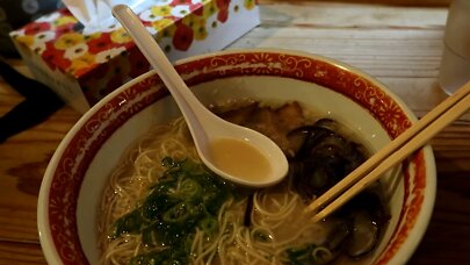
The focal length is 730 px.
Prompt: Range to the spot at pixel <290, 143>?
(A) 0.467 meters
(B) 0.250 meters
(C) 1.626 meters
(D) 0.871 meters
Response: (A) 0.467 meters

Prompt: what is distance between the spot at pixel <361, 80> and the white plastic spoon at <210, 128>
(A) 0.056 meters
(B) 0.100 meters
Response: (B) 0.100 meters

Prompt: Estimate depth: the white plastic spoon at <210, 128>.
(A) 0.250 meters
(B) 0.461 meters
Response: (B) 0.461 meters

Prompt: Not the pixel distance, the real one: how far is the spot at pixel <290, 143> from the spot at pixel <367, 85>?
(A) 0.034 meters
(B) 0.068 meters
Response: (B) 0.068 meters

